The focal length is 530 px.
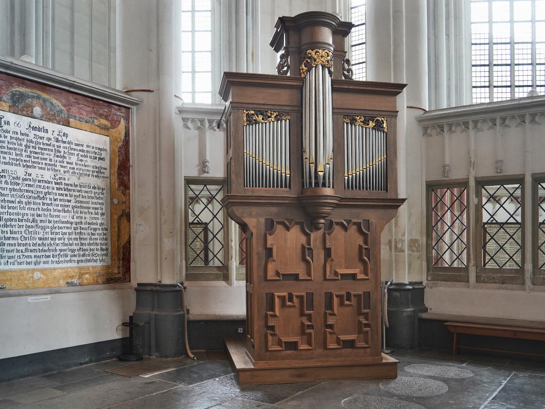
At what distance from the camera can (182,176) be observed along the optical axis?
893 centimetres

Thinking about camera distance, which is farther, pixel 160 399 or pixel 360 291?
pixel 360 291

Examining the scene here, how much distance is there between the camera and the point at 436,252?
9220 mm

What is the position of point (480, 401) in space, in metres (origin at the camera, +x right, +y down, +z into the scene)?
(2.26, 2.15, 5.71)

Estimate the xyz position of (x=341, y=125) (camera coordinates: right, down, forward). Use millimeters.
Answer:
(920, -1041, 6974)

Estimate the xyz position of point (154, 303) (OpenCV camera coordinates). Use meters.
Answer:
(-1.83, 1.54, 8.23)

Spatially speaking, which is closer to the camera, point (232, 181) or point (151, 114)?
point (232, 181)

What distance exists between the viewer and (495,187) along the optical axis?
1130 cm

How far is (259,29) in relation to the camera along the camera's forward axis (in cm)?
1145

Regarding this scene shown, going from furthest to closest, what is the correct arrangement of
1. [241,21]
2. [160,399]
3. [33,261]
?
[241,21] → [33,261] → [160,399]

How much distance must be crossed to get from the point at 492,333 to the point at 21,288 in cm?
653

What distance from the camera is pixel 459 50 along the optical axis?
12.1 metres

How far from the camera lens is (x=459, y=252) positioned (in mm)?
9165

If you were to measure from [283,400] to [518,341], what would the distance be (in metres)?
4.13

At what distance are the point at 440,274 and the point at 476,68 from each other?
234 inches

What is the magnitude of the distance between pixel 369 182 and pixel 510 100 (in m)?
3.03

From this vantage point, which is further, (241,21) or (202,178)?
(241,21)

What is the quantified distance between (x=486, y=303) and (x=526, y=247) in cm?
108

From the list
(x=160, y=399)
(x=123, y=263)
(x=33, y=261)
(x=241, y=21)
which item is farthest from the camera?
(x=241, y=21)

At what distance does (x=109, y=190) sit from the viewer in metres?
8.07

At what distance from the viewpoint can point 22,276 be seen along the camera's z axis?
680 centimetres

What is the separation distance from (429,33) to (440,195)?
4.55 meters

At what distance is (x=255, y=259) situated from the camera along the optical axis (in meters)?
6.69
